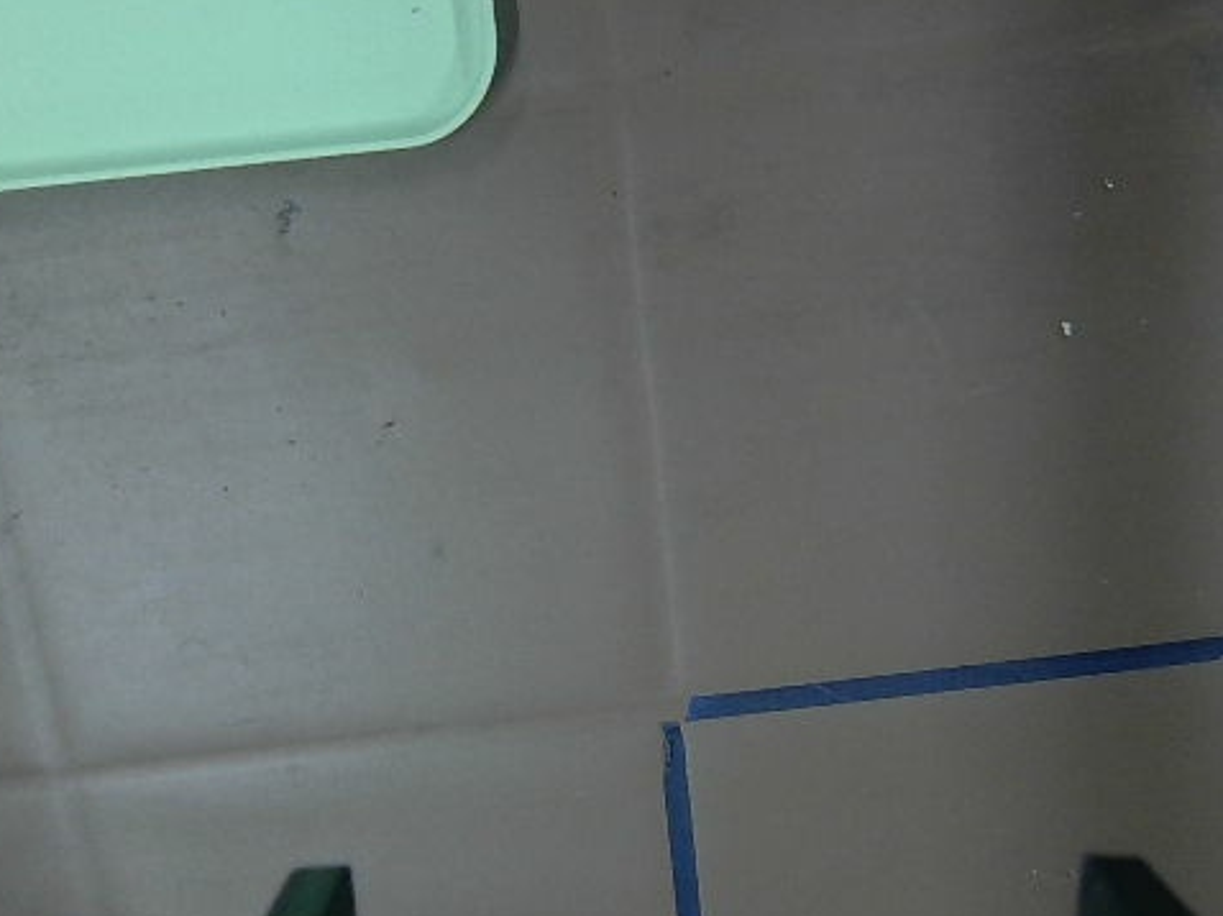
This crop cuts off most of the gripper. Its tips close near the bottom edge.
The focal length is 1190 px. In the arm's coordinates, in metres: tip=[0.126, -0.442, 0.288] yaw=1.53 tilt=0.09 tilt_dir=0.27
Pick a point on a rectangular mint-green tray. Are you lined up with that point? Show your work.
Rectangular mint-green tray: pixel (29, 14)
Spot straight below the gripper: (639, 474)
Error right in the image ~ -0.200 m
Error up in the image ~ 0.165 m
Image right, in the arm's axes = (cos(yaw), sin(yaw)) = (cos(1.53), sin(1.53)) = (0.041, 0.999)
Image up, in the arm's axes = (-sin(yaw), cos(yaw)) = (-0.999, 0.041)
Move = error right * image right + error up * image up = -0.200 * (0.041, 0.999) + 0.165 * (-0.999, 0.041) = (-0.173, -0.193) m
Target = tip + move = (0.126, -0.442) + (-0.173, -0.193) = (-0.047, -0.635) m
Distance to move = sqrt((-0.173)**2 + (-0.193)**2) = 0.259 m
Lined up (within 0.02 m)? 0.259 >= 0.02, so no
